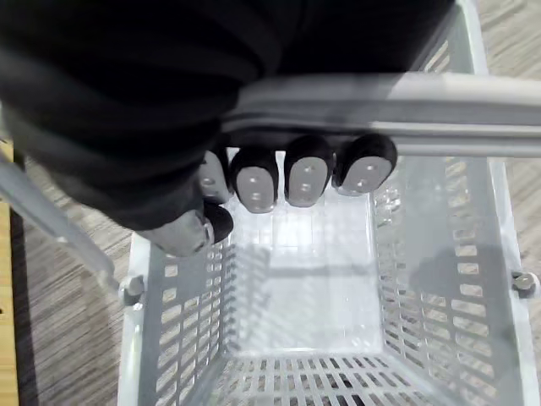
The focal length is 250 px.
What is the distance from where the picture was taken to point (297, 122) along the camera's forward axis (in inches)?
2.92

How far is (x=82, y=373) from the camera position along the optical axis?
0.604m

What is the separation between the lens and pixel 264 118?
0.240ft

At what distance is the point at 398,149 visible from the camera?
0.085 metres

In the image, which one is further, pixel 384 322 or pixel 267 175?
pixel 384 322

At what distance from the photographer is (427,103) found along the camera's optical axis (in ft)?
0.219

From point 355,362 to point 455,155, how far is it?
0.919 ft

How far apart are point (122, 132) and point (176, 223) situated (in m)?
0.036

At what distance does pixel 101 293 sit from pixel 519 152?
825 mm

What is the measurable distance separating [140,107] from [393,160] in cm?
6.9

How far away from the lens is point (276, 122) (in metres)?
0.074

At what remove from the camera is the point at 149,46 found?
41 mm

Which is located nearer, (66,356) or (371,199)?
(371,199)

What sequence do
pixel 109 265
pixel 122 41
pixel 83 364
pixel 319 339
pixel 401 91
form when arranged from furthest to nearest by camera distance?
pixel 83 364, pixel 319 339, pixel 109 265, pixel 401 91, pixel 122 41

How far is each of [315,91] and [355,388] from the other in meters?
0.275

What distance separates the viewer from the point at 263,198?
94mm

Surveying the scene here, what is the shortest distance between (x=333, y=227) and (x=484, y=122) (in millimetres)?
284

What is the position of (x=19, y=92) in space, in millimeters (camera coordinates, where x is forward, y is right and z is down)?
(40, -39, -19)

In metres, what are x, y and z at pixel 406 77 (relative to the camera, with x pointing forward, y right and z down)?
(0.066, 0.037, -0.035)

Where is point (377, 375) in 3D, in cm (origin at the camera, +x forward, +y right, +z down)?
(26.1, 11.6, 16.7)

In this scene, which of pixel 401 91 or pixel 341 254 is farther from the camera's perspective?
pixel 341 254

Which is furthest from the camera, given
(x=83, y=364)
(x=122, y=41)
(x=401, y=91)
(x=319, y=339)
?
(x=83, y=364)

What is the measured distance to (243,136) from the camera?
0.080m
